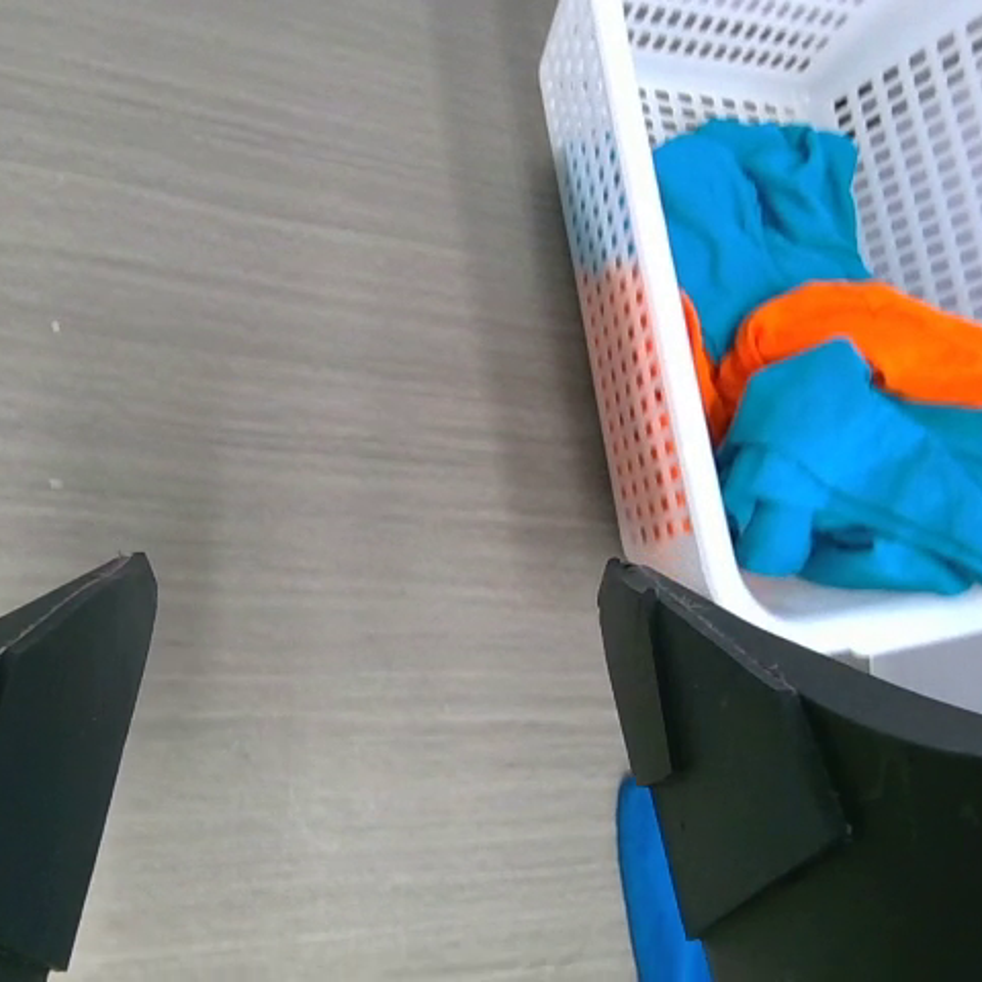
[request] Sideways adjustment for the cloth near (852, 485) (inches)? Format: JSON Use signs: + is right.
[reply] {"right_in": 7.3}
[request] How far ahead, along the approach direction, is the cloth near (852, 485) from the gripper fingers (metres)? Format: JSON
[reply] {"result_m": 0.124}
